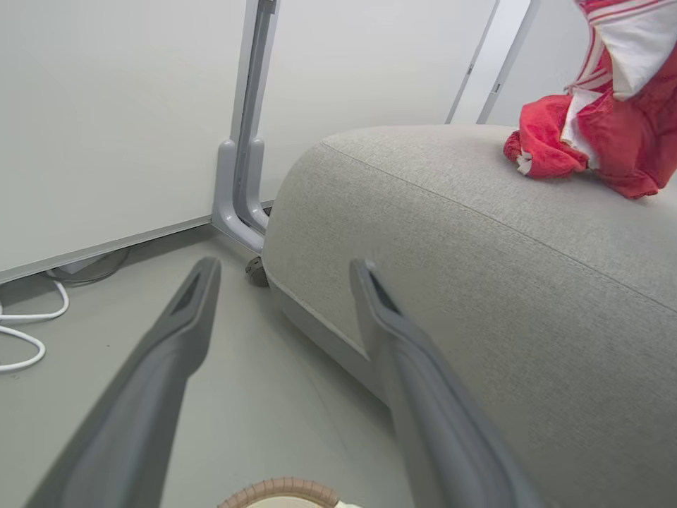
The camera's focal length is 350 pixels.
whats closer to the camera the seat at (x=551, y=283) or the striped garment at (x=621, y=120)
Reply in plain English.
In the comparison between the seat at (x=551, y=283) and the striped garment at (x=621, y=120), the closer to the camera is the seat.
How far from the camera would you say the surface at (x=415, y=108) is? A rough figure will do. Reply in plain English.
The distance between the camera and the surface at (x=415, y=108) comes out to 47 in.
Which is nearest the camera out of the surface at (x=58, y=248) and the surface at (x=35, y=384)? Reply in plain English.
Between the surface at (x=58, y=248) and the surface at (x=35, y=384), the one that comes first in depth is the surface at (x=35, y=384).
Which one is closer to the lens, the surface at (x=68, y=173) or the surface at (x=383, y=114), in this image? Reply in plain English.
Depth-wise, of the surface at (x=68, y=173) and the surface at (x=383, y=114), the nearer is the surface at (x=68, y=173).
farther from camera: the surface at (x=599, y=170) or the surface at (x=401, y=283)? Reply in plain English.
Between the surface at (x=599, y=170) and the surface at (x=401, y=283), the more distant from the lens is the surface at (x=599, y=170).
Distance between the seat at (x=551, y=283) and the striped garment at (x=621, y=120) please
A rough figure will do. Reply in plain English.
In the real scene, the seat at (x=551, y=283) and the striped garment at (x=621, y=120) are separated by 9 in, point to point.
